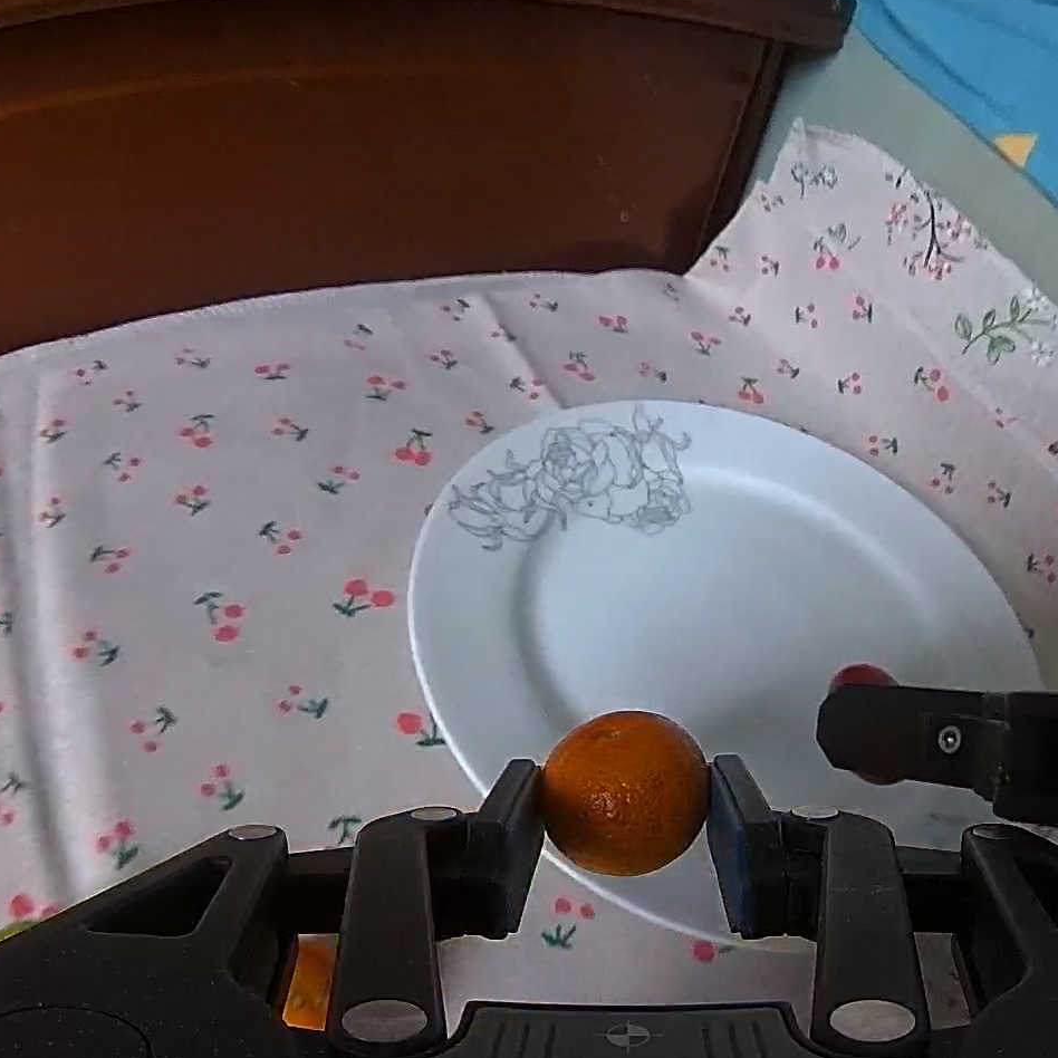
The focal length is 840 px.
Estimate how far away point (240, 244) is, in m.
0.281
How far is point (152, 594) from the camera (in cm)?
21.0
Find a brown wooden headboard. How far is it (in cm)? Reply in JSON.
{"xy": [18, 141], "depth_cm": 19.6}
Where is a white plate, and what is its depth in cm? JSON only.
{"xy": [694, 564], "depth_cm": 26.8}
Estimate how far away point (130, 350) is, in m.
0.268
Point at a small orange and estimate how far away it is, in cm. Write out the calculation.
Location: (626, 785)
Opposite edges: (624, 711), (624, 875)
Apparent size = 875 - 711 = 164 px
Actual size ≈ 2.9 cm
Depth = focal length * actual size / apparent size = 840 * 2.9 / 164 = 14.9 cm
